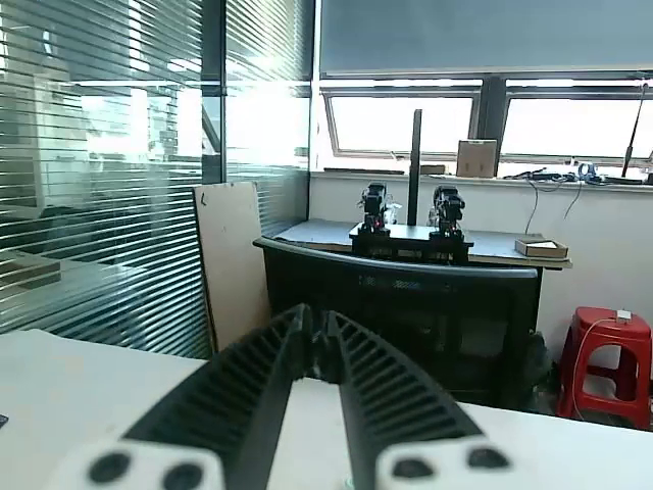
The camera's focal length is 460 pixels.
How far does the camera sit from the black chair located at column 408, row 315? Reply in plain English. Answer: 77.9 cm from the camera.
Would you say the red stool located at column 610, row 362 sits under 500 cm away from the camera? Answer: Yes
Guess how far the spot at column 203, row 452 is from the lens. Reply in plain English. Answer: About 7.9 cm from the camera.
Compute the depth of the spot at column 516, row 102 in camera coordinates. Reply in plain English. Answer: Somewhere near 206.2 cm.
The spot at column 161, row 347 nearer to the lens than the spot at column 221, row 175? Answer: Yes
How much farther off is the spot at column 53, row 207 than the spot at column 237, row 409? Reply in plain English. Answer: Looks like 82.7 cm.
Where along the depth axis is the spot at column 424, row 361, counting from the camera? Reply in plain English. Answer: Its depth is about 81.3 cm.
